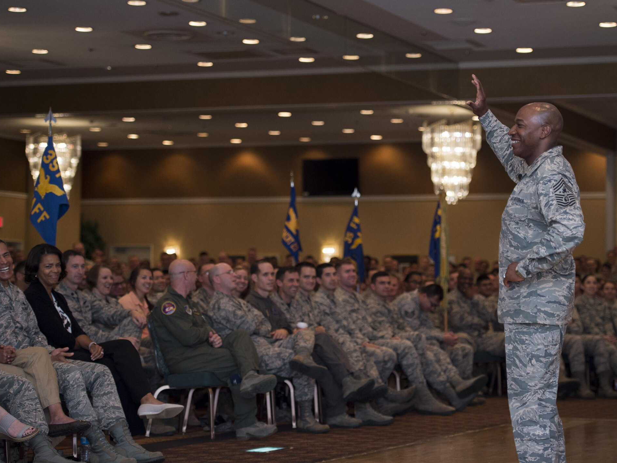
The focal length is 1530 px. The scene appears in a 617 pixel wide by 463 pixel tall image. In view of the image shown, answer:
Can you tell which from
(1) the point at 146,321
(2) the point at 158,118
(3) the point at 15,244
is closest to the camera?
(1) the point at 146,321

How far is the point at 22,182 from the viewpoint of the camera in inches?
1136

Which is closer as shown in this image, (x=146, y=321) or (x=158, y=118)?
(x=146, y=321)

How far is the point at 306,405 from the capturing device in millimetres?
10795

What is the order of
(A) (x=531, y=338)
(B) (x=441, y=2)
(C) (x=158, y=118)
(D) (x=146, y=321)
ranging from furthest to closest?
(C) (x=158, y=118) → (B) (x=441, y=2) → (D) (x=146, y=321) → (A) (x=531, y=338)

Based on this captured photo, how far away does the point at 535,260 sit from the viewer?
18.5 ft

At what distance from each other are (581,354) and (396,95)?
4.55 metres

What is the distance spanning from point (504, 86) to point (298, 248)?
3275 mm

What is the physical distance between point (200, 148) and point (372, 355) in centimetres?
1920

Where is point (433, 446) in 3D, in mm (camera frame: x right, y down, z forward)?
(767, 1321, 9442)

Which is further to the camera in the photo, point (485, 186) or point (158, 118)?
point (485, 186)

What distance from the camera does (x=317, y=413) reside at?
11.1 metres

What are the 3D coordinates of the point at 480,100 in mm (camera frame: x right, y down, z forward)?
(718, -545, 6397)

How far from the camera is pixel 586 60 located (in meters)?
17.4

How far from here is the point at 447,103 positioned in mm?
18026

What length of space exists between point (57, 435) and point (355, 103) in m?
11.3

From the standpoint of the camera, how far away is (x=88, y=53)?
17.3m

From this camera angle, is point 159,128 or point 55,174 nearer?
point 55,174

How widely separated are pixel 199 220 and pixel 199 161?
3.91ft

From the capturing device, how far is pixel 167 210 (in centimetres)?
3123

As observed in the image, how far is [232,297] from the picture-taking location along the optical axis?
11.0 m

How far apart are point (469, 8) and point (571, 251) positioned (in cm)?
835

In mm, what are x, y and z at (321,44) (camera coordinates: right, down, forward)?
(120, -1693, 13907)
